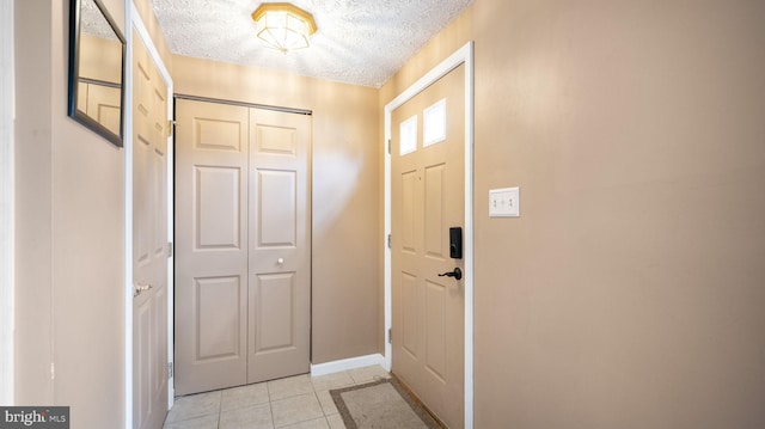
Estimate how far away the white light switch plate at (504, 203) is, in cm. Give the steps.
Edge pixels: (488, 202), (519, 202)
True size ≈ 14.6 cm
Size in the image = 519 - 488 = 31 px
Focal length ≈ 310 px
Distance = focal length · true size / size in the image = 310 · 14.6 / 31 = 146.0 cm
